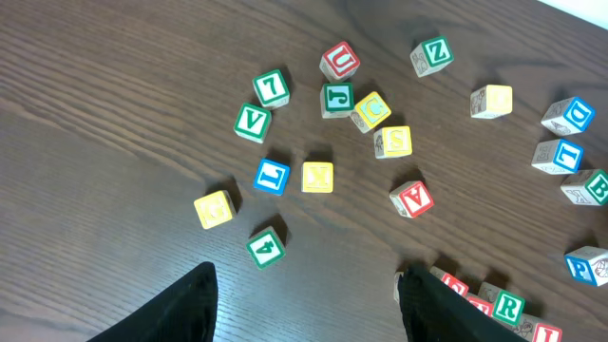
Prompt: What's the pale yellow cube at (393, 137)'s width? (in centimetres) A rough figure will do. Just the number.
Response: 4

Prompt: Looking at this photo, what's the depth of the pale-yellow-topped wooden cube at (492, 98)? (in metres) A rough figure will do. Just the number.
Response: 0.33

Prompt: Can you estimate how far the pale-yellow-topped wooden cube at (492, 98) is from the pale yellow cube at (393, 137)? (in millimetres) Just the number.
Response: 120

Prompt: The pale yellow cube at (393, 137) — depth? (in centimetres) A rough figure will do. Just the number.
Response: 32

